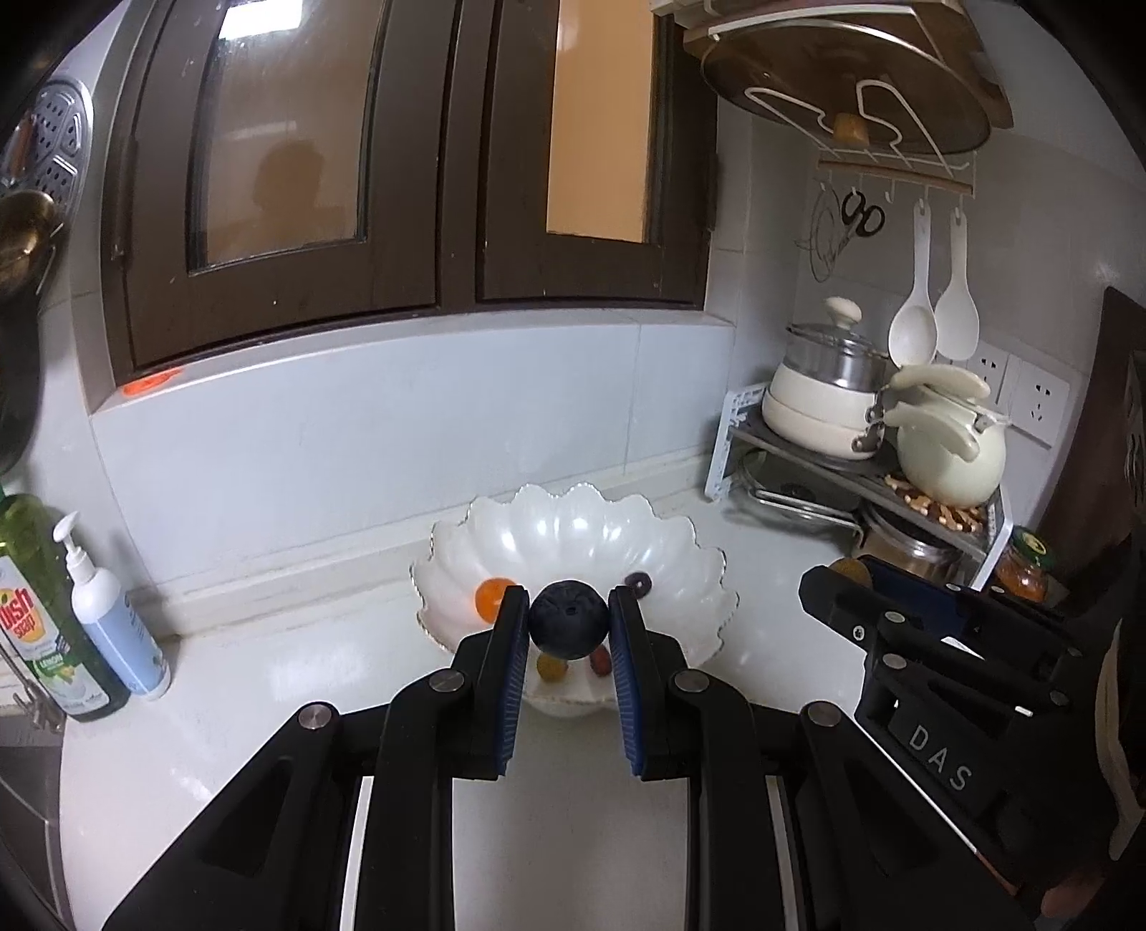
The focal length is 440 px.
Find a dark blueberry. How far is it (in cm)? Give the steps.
Pixel: (566, 615)
Edge pixels: (540, 648), (596, 592)
Span in pixels = √((596 − 540)² + (648 − 592)²) = 79 px
Physical span ≈ 2.2 cm
Distance from the camera = focal length × physical span / span in pixels = 440 × 2.2 / 79 = 12.3 cm
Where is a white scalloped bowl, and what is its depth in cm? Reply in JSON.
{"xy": [535, 541], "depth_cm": 48.2}
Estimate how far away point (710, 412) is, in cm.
63.1
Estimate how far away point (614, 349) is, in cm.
48.8
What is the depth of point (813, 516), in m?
0.482
